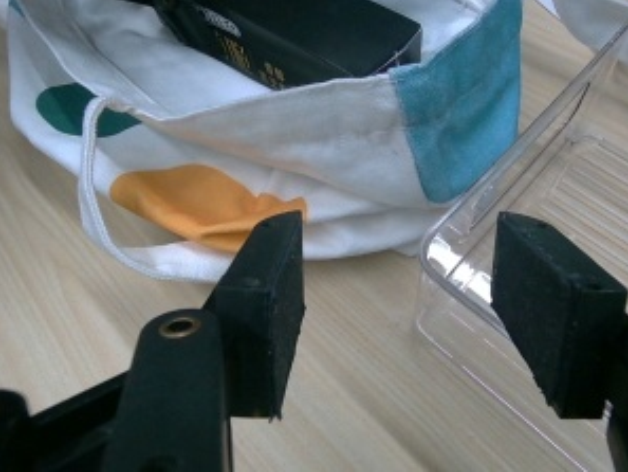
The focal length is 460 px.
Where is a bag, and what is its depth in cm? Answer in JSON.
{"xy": [123, 85], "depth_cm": 23.3}
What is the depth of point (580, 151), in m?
0.252
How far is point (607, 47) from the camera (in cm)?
18.0
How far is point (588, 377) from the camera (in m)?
0.075
